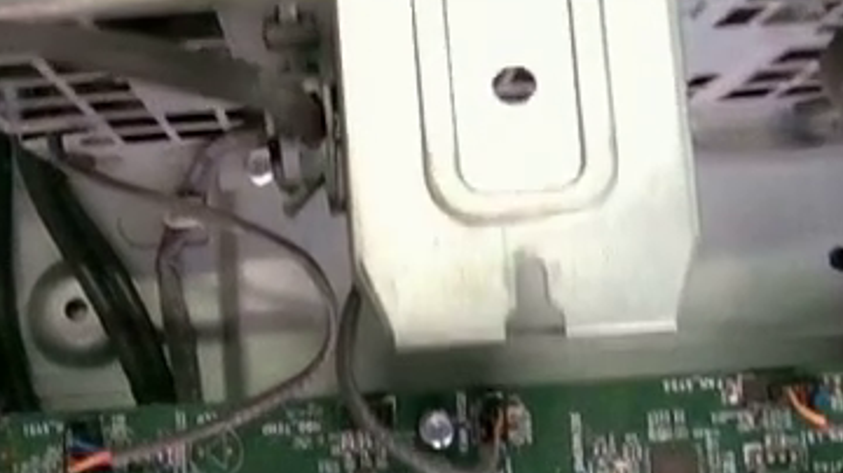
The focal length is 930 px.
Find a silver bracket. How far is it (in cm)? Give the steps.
Location: (521, 179)
Edges: (340, 62), (677, 35)
Span in the image = sqrt((677 - 340)^2 + (62 - 35)^2) = 338 px
Physical span: about 4.8 cm
Distance from the camera = focal length * physical span / span in the image = 930 * 4.8 / 338 = 13.2 cm
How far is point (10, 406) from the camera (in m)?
0.22
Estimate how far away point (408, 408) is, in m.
0.21
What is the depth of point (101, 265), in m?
0.23
